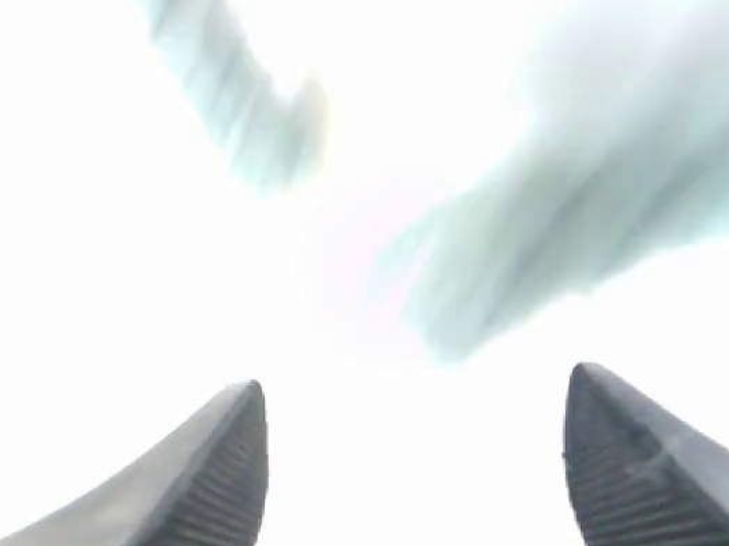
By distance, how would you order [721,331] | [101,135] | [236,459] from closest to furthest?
[236,459] → [721,331] → [101,135]

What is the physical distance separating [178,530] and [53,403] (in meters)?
0.136

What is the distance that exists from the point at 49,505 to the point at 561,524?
144 millimetres

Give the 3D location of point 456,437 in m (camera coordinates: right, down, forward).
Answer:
(0.023, 0.040, 0.167)

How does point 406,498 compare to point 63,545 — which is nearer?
point 63,545

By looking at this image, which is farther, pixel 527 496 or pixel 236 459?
pixel 527 496

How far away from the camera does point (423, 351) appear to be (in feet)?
0.546

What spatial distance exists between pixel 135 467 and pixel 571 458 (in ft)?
0.228

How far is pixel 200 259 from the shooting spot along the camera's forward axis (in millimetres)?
180

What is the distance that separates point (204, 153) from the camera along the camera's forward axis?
0.577 feet

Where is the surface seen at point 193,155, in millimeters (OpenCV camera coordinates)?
(-44, -30, 177)

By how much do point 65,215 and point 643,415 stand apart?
0.157 meters

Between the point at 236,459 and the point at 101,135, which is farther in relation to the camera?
the point at 101,135

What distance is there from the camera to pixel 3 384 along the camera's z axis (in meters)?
0.202

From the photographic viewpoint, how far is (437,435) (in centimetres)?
16.8

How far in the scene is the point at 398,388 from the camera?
0.555ft

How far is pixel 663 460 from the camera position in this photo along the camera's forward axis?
82 millimetres

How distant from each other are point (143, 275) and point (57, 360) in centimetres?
3.8

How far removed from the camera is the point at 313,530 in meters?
0.180

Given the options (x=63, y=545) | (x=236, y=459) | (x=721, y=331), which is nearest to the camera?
(x=63, y=545)

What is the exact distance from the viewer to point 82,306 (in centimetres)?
19.2

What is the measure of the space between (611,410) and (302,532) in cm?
11.0

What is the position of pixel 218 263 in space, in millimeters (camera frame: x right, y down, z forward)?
(-38, -2, 179)
